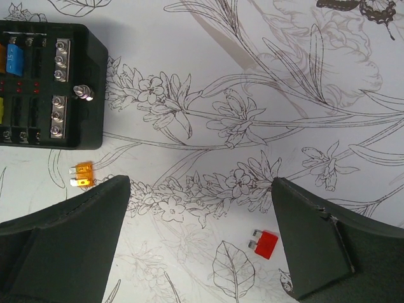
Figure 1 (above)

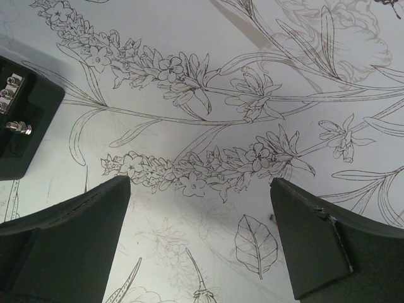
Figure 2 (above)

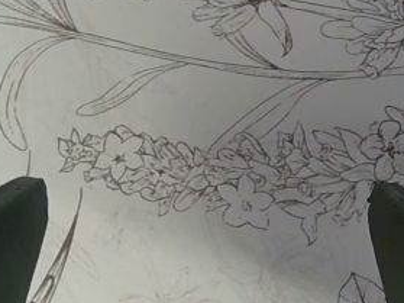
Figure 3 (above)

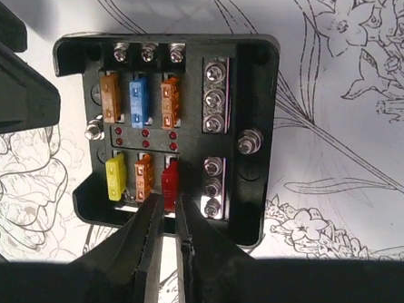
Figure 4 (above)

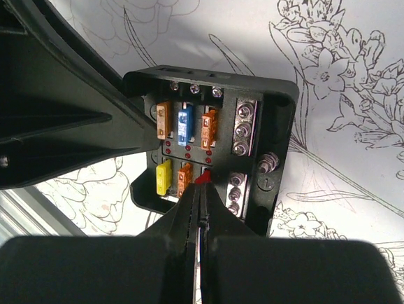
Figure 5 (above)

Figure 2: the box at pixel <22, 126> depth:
18.3 cm
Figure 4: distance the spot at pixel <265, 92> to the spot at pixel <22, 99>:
8.7 cm
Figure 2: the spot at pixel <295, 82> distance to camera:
20.1 cm
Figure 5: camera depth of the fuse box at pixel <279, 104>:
12.6 cm
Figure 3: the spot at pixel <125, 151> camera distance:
22.1 cm
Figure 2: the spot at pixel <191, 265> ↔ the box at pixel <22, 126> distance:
16.6 cm
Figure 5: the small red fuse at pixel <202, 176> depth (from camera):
15.2 cm
